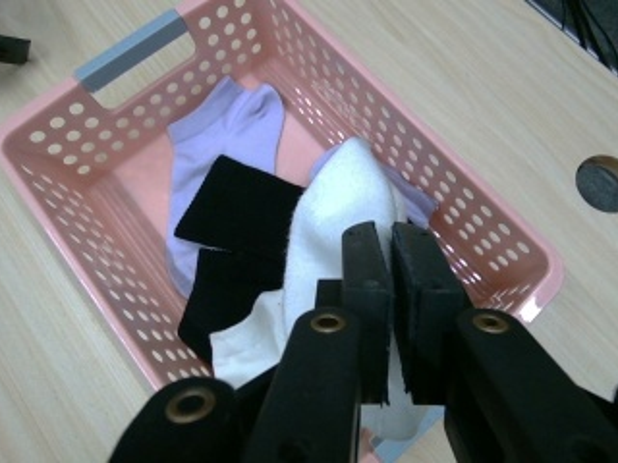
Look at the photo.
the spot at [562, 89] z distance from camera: 13 in
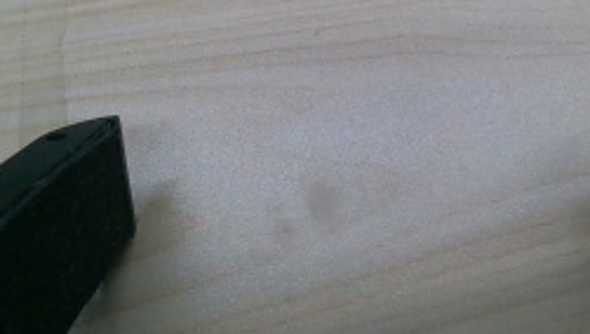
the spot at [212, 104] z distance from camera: 5 in
